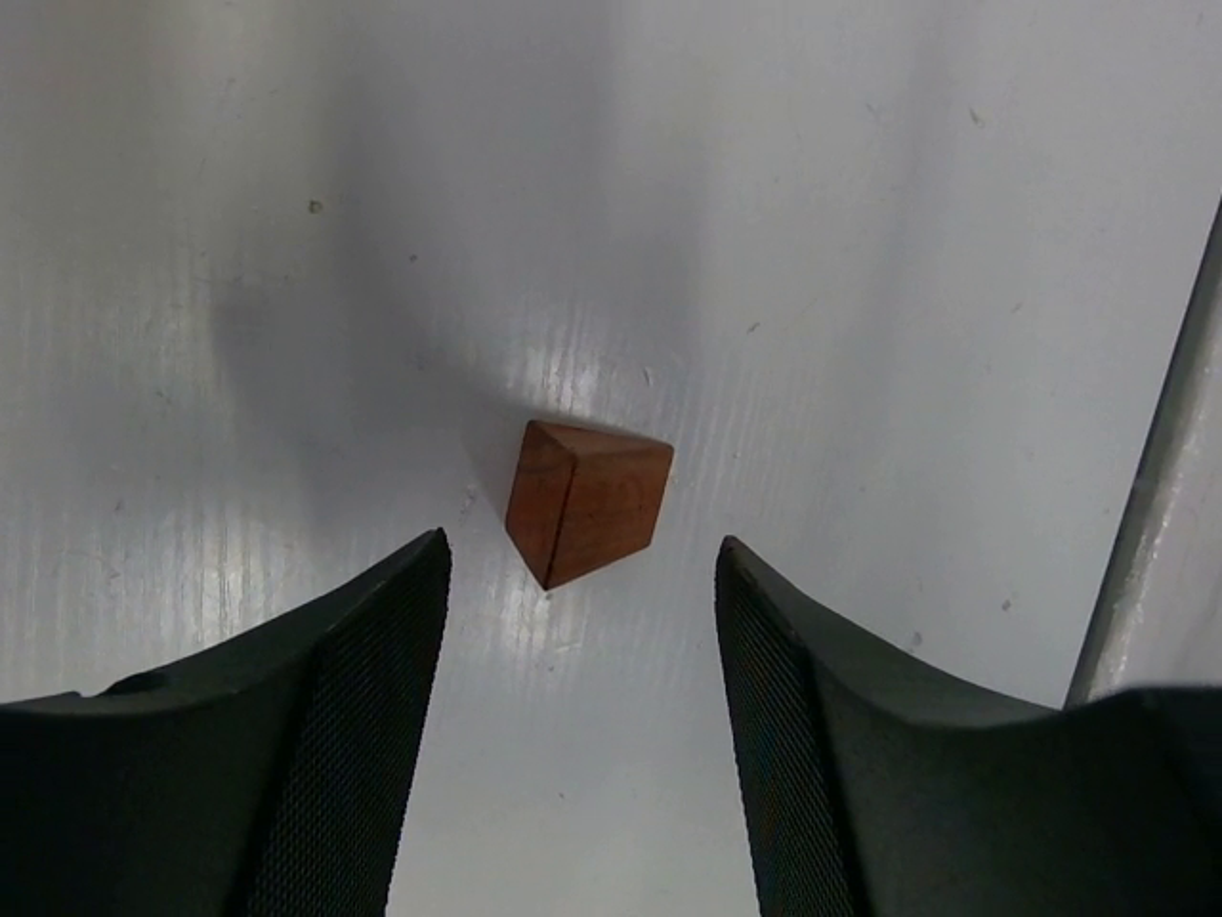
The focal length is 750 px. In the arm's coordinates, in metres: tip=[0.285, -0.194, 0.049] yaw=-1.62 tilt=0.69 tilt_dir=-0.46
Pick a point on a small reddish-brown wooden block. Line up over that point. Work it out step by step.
Small reddish-brown wooden block: pixel (587, 486)
Going straight down, the gripper lands at: (560, 528)
Gap right in the picture: about 0.006 m
Gap up in the picture: about 0.009 m
Picture right, in the arm's axes = (cos(yaw), sin(yaw)) = (cos(-1.62), sin(-1.62)) = (-0.049, -0.999)
Picture up, in the arm's axes = (-sin(yaw), cos(yaw)) = (0.999, -0.049)
Move = gap right * picture right + gap up * picture up = 0.006 * (-0.049, -0.999) + 0.009 * (0.999, -0.049) = (0.009, -0.006) m
Target = tip + move = (0.285, -0.194) + (0.009, -0.006) = (0.294, -0.200) m
Distance to move = sqrt(0.009^2 + (-0.006)^2) = 0.011 m
Lined up already (within 0.02 m)? 0.011 < 0.02, so yes
